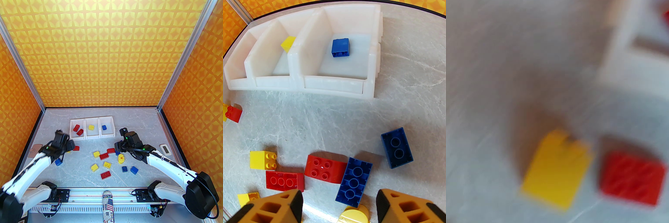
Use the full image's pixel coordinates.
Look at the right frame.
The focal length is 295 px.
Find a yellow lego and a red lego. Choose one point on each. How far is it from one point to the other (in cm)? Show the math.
Yellow lego: pixel (555, 170), depth ≈ 17.2 cm
Red lego: pixel (632, 176), depth ≈ 18.9 cm
Gap across the image ≈ 5.0 cm
Depth gap = 18.9 − 17.2 = 1.7 cm
Straight-line distance = √(gap across the image² + depth gap²) = √(5.0² + 1.7²) = 5.3 cm
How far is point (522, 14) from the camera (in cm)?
21.7
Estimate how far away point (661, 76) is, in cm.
18.3
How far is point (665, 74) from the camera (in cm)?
18.2
